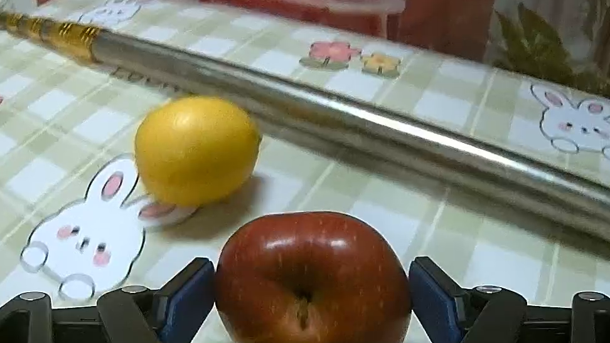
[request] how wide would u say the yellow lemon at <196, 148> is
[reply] Around 6.2 centimeters
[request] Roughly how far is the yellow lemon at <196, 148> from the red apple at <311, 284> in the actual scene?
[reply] Around 10.7 centimeters
